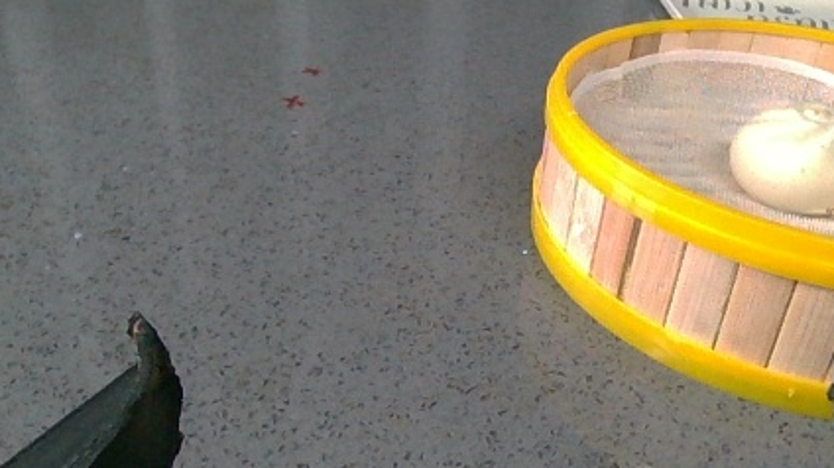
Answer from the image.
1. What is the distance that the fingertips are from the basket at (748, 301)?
17.6 cm, roughly.
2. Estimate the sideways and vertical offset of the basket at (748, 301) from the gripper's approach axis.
It's 9.3 cm right and 8.0 cm down in the gripper's frame.
